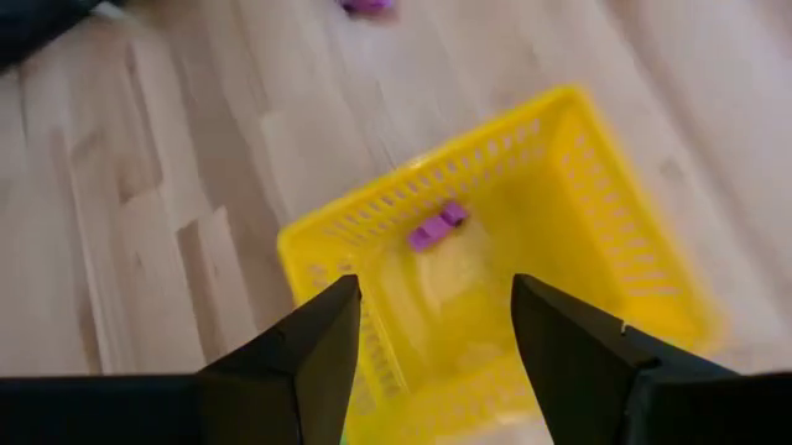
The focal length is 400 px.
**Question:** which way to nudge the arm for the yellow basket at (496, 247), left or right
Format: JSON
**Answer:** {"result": "right"}

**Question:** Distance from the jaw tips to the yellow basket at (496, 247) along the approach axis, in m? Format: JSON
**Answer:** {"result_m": 0.104}

